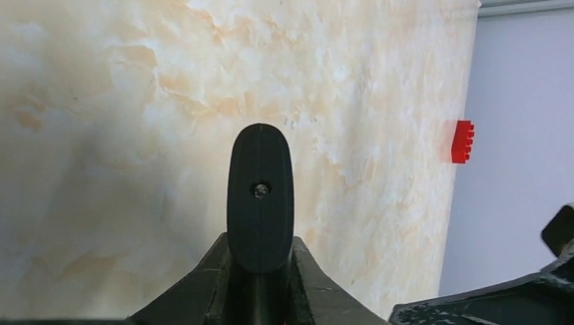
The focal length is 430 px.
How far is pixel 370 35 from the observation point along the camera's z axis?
0.331 metres

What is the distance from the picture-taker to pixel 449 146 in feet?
2.174

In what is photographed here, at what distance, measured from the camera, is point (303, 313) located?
0.091 m

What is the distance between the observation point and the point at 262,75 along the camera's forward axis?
20.7cm

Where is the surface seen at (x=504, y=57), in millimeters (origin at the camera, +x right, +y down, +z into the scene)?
(397, -191, 826)

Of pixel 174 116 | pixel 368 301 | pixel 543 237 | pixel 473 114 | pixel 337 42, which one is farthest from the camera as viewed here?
pixel 473 114

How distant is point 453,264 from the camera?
75.9cm

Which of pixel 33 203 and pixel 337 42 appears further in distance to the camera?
pixel 337 42

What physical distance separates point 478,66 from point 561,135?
0.629ft

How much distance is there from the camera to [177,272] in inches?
6.43

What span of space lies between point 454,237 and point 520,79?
0.307m

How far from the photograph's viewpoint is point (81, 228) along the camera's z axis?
126 mm

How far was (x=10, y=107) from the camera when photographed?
0.107 metres

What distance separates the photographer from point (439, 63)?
552 mm

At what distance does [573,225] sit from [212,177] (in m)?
0.241

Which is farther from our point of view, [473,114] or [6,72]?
[473,114]

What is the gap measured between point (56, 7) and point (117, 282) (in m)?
0.086

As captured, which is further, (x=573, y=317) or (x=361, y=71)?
(x=361, y=71)

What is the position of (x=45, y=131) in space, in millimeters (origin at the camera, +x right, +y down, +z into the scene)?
(-66, -9, 115)

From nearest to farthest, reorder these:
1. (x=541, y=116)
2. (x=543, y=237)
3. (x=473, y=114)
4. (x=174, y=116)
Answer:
(x=174, y=116)
(x=543, y=237)
(x=541, y=116)
(x=473, y=114)

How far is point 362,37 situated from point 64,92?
24.0cm

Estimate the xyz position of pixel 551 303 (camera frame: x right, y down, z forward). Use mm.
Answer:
(135, 72, 223)

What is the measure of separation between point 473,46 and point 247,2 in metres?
0.695
